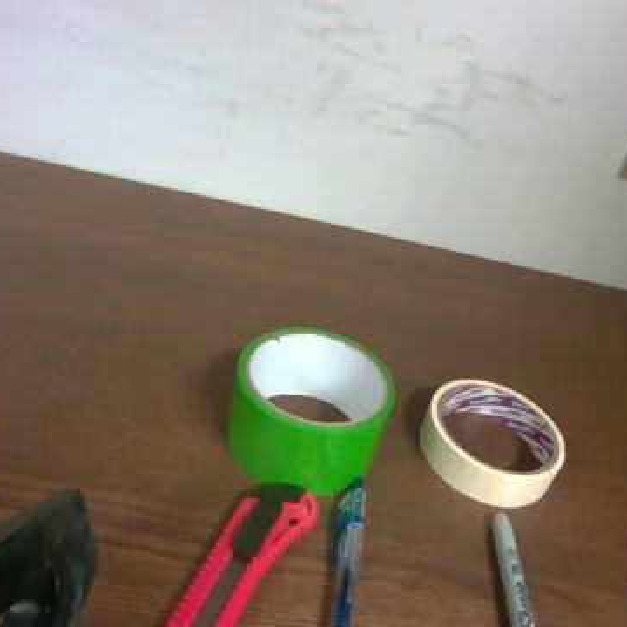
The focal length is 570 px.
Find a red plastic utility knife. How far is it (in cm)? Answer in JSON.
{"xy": [274, 519], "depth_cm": 27.8}
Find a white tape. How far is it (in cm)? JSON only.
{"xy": [505, 488], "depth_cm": 33.1}
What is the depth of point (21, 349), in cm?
34.5
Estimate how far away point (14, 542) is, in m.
0.073
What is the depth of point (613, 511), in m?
0.360
